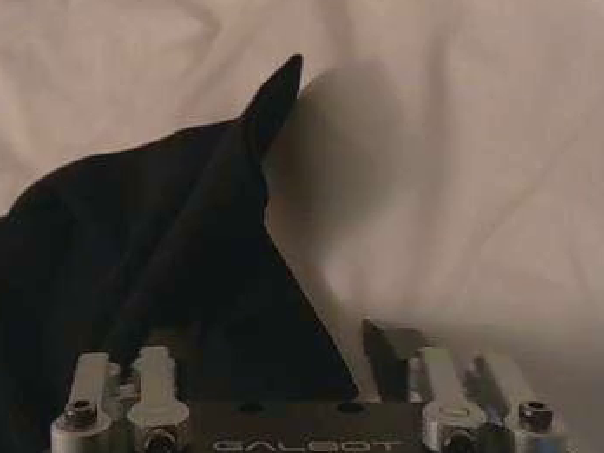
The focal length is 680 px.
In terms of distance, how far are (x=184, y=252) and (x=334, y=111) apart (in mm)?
82

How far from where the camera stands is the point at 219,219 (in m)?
0.24

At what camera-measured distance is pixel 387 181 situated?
24.1 centimetres

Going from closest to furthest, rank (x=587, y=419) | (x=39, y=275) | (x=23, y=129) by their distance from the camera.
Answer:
(x=587, y=419), (x=39, y=275), (x=23, y=129)

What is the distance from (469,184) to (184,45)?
194mm

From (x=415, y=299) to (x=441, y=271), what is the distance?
0.01 meters

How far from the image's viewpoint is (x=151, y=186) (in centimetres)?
28.3

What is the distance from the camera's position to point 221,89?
305 millimetres

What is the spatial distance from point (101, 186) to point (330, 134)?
0.353ft

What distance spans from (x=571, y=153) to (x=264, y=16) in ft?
0.55

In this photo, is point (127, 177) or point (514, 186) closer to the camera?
point (514, 186)

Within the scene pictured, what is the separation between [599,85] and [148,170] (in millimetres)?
178

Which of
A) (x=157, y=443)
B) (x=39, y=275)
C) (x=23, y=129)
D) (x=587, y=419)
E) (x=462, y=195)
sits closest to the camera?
(x=157, y=443)

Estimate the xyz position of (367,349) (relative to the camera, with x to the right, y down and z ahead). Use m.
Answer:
(0.020, 0.038, 0.216)

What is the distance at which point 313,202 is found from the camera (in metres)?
0.25

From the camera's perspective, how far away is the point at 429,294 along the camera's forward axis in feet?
0.71

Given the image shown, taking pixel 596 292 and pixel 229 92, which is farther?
pixel 229 92

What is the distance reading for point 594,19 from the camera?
22.9 cm

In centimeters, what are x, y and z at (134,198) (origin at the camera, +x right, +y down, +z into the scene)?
(-7.2, -1.2, 28.9)

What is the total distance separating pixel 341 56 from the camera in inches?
10.99

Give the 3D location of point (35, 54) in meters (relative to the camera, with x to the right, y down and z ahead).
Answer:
(-0.171, -0.110, 0.417)

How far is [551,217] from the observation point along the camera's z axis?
0.21m

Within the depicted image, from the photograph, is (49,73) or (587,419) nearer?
(587,419)
